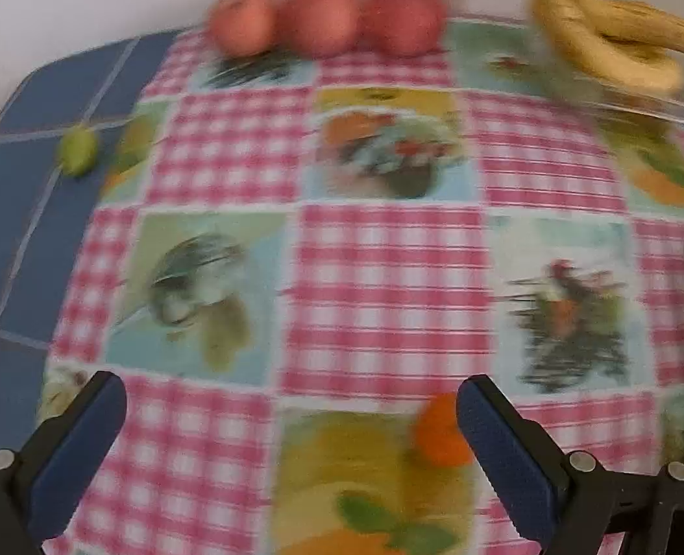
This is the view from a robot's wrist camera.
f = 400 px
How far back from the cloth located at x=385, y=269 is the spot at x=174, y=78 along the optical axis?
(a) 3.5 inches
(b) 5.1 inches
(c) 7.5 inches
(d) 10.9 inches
(a) 3.5 inches
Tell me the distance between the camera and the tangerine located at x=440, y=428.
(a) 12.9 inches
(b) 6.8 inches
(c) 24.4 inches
(b) 6.8 inches
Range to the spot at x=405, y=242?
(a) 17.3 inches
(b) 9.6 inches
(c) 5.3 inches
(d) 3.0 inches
(b) 9.6 inches
